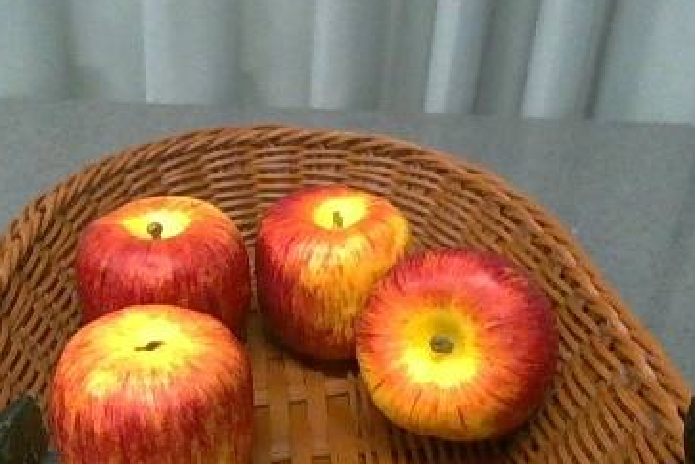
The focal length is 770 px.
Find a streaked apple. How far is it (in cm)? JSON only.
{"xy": [456, 330], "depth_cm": 26.0}
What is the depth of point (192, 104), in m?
0.660
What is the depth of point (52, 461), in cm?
10.1
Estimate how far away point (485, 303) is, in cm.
25.6
